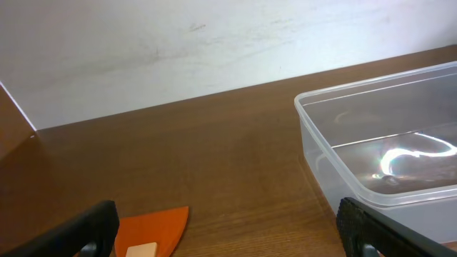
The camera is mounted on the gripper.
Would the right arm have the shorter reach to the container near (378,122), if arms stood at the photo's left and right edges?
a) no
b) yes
b) yes
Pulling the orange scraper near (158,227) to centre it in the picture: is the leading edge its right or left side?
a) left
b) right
b) right
